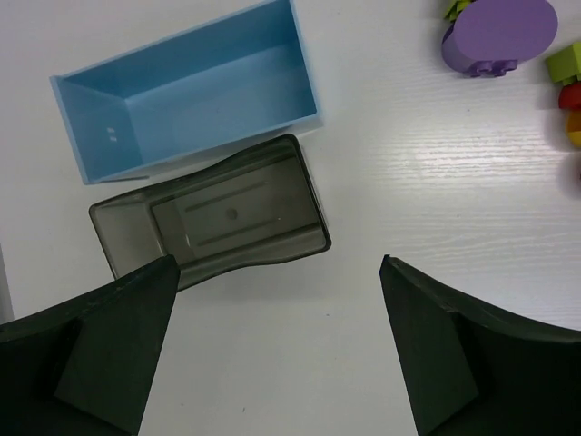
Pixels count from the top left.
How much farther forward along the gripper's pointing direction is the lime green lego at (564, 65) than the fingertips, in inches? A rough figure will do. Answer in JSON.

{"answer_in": 6}

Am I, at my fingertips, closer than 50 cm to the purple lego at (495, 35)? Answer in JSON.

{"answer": true}

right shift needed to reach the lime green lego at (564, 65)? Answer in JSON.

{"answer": true}

